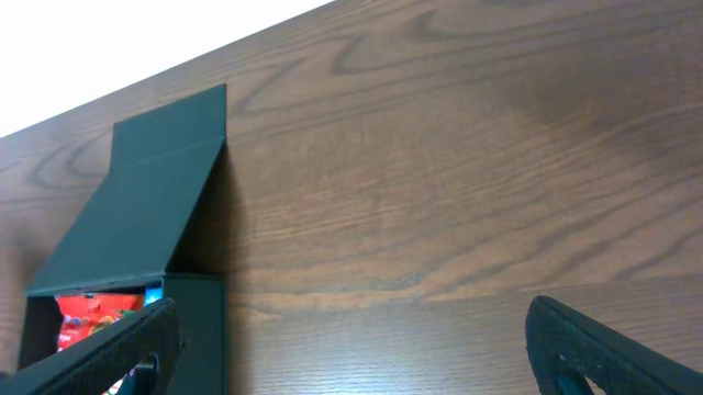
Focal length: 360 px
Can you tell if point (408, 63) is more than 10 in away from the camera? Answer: Yes
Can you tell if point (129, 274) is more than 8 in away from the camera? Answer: Yes
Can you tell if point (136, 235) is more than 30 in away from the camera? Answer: No
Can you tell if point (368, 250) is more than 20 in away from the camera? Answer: No
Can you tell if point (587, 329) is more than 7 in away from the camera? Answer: No
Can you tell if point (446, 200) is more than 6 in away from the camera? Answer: Yes
